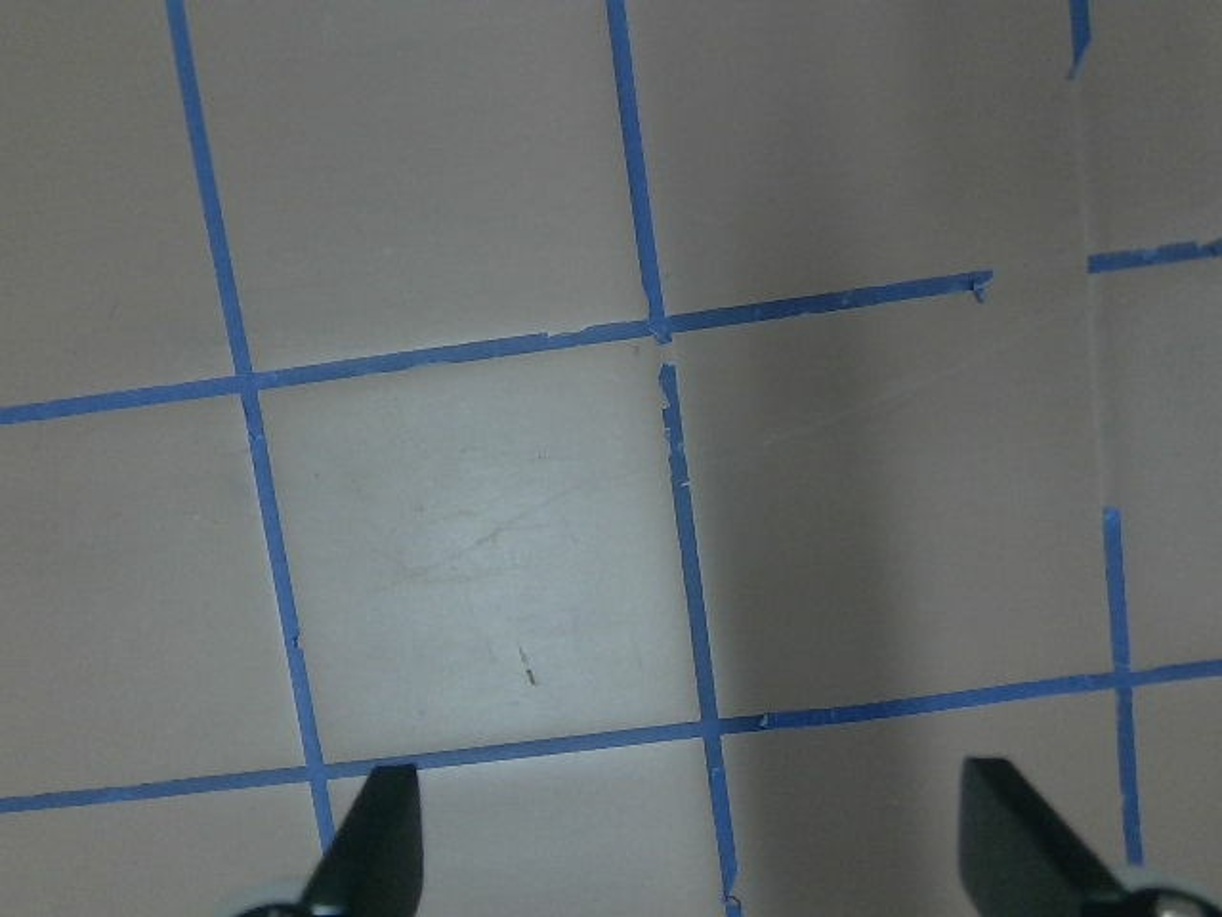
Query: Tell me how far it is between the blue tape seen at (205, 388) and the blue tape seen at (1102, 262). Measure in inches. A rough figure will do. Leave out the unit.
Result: 20
